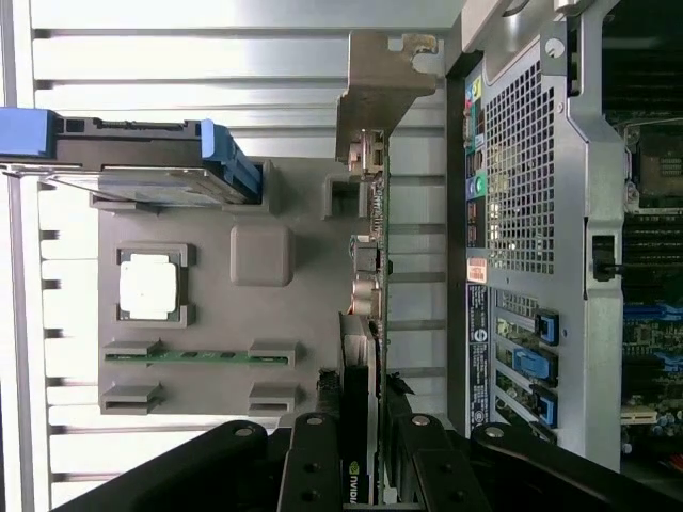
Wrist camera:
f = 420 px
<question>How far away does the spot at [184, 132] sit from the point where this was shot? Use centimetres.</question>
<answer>The spot at [184, 132] sits about 18.3 cm away.</answer>
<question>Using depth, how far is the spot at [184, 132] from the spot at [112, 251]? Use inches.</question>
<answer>Close to 7.0 in.</answer>
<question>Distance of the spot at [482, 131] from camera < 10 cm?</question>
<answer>nope</answer>
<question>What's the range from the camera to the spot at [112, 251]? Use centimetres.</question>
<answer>Its depth is about 31.9 cm.</answer>
